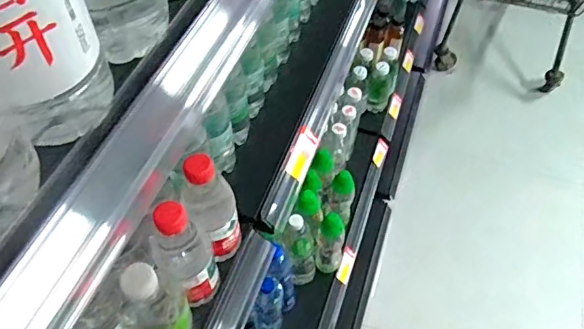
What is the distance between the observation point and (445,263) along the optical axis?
201.1 cm

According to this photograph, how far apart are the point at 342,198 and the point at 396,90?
0.54m

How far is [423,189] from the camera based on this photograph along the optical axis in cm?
200.3

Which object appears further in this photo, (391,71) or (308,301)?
(391,71)

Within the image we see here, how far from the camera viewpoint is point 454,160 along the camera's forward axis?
197.7cm

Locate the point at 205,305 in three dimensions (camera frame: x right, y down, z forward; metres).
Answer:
(-0.106, 0.173, 0.615)

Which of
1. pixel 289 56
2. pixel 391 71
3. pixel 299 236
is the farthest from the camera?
pixel 391 71

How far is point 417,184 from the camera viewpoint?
6.527 feet

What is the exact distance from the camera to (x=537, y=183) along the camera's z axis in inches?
76.06

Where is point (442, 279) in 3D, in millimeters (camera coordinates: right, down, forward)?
(605, 461, 2008)

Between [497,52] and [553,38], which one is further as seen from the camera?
[497,52]

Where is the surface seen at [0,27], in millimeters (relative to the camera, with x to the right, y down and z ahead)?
(-114, -53, 195)

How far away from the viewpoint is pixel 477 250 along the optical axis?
200.2 cm

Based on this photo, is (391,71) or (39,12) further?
(391,71)

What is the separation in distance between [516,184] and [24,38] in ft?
6.59

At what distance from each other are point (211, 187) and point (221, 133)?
0.414ft

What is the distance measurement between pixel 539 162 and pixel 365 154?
2.857 ft

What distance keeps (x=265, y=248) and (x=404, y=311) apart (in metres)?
1.44

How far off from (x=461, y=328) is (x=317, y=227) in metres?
1.15

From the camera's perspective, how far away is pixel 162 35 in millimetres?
307

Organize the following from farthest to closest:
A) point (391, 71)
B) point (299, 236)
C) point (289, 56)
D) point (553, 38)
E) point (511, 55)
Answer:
point (511, 55) > point (553, 38) > point (391, 71) > point (299, 236) > point (289, 56)

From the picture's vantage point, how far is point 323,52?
957 mm

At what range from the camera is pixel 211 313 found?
2.026 feet
